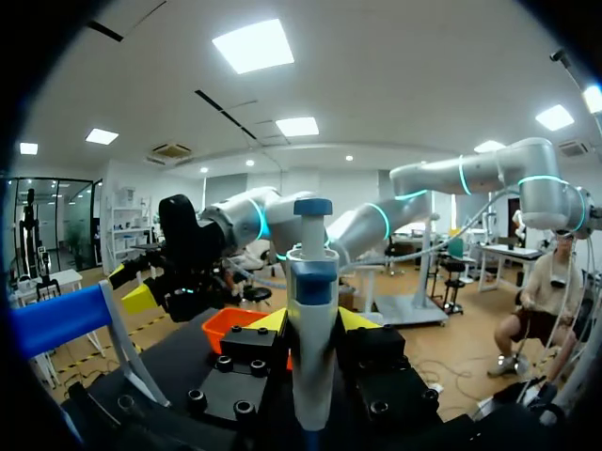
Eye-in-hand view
(1) Tell me the distance between the camera and the surface at (220, 324). (Unit: meters)
Solution: 0.52 m
(2) Tell me the distance between the camera and the surface at (356, 172). (Unit: meters)
Solution: 5.10 m
(3) Tell me the distance between the camera and the surface at (279, 164). (Unit: meters)
Solution: 4.87 m
(4) Tell me the distance between the camera and the surface at (352, 165). (Unit: meters)
Solution: 4.89 m
